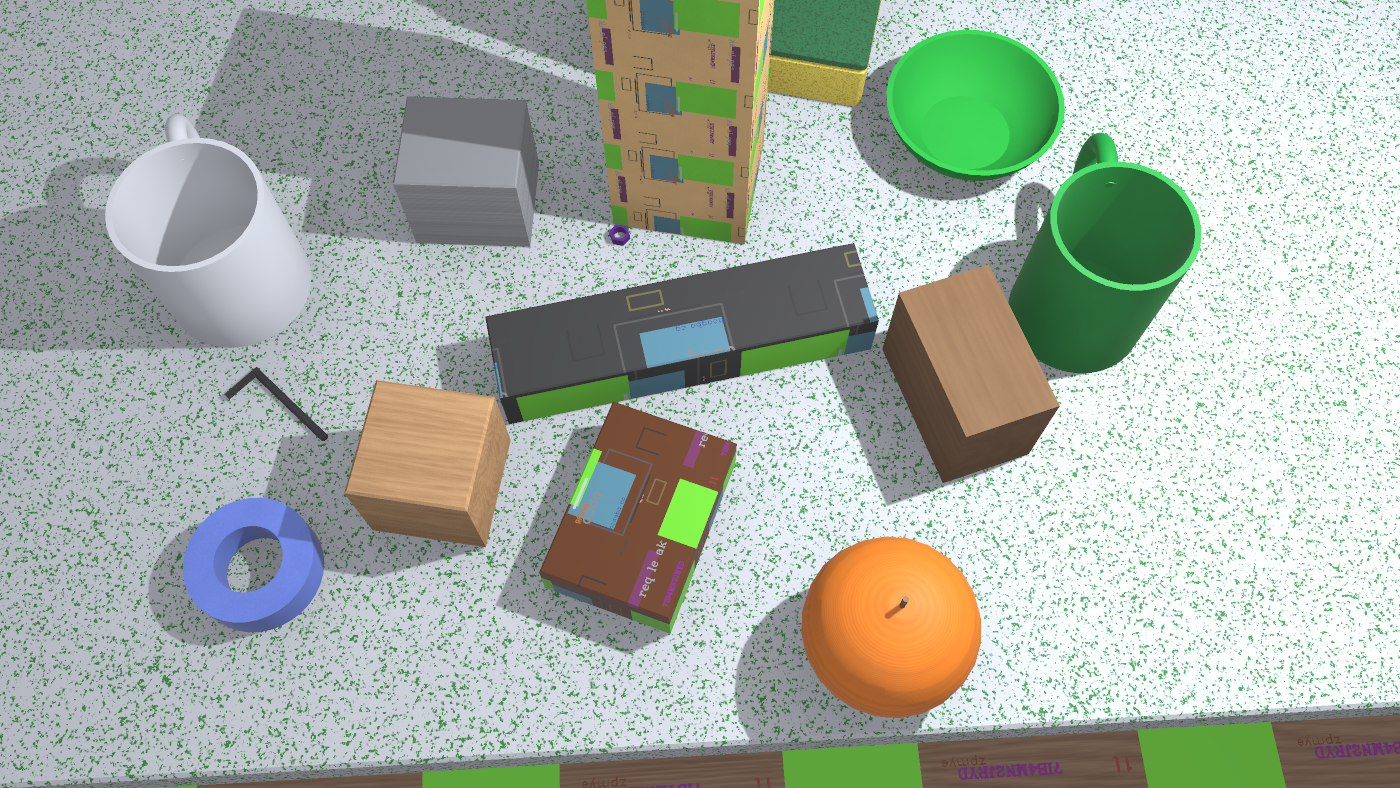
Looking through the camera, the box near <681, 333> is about 62.1 cm away.
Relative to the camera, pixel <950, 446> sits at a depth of 59.6 cm.
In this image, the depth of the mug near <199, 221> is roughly 66.6 cm.
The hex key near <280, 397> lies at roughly 64.1 cm from the camera.
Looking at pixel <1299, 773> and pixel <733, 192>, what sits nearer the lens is pixel <733, 192>.
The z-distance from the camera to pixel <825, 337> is 62.9 cm.
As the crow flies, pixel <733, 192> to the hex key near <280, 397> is 25.0 cm.
